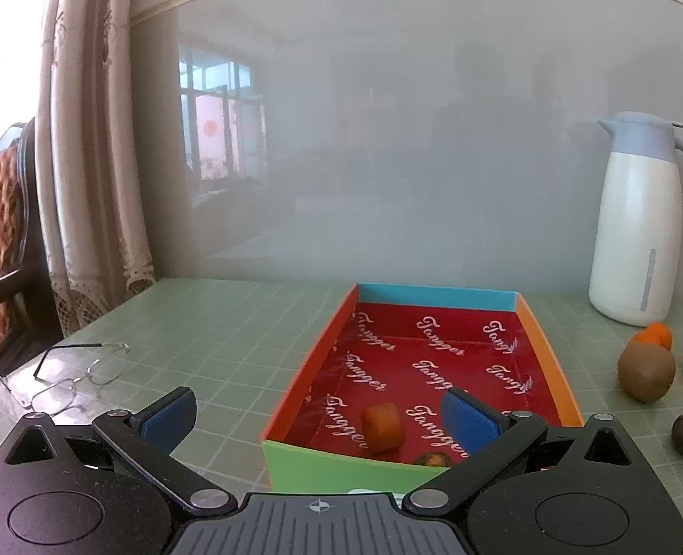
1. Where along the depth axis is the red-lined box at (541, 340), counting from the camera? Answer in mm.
It's 259mm away.
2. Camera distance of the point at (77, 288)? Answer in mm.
547mm or so.
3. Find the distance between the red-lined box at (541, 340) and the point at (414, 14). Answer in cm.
It comes to 48.1cm.
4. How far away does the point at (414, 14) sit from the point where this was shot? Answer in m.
Approximately 0.451m.
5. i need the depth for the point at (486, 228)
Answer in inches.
20.5in, roughly.
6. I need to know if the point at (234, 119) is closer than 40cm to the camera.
Nope
